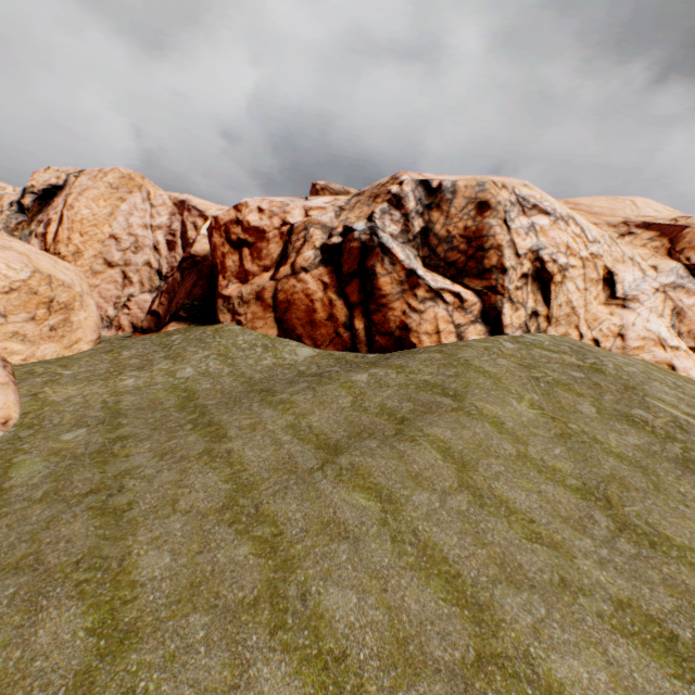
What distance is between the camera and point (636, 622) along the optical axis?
7.25 m

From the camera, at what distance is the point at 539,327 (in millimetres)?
24766

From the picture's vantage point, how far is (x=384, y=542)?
8414 mm

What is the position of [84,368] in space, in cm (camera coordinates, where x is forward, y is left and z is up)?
(2158, 1635, -131)

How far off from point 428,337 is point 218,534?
1774cm

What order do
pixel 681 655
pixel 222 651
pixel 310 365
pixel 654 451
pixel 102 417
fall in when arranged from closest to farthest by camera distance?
pixel 222 651, pixel 681 655, pixel 654 451, pixel 102 417, pixel 310 365

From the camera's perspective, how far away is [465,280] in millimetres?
23938

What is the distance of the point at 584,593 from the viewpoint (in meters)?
7.73

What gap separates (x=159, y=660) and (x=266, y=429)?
25.9 feet

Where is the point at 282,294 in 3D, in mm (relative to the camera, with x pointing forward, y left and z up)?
(26172, 4866, 3967)

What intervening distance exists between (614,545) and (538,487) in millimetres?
2189

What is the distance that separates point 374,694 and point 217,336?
23.3 meters

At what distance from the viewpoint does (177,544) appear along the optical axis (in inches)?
323

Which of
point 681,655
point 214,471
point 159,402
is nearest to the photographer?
point 681,655

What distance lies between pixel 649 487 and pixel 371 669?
10.9 meters

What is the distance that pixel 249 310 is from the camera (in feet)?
89.1

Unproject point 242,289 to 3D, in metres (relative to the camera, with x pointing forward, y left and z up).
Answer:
(28.39, 8.56, 4.75)

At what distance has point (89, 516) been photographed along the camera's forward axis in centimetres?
914

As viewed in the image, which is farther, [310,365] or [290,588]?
[310,365]

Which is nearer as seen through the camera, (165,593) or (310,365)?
(165,593)

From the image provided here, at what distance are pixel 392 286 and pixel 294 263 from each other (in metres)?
7.89

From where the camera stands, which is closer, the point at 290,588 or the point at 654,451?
the point at 290,588

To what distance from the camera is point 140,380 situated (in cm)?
2017
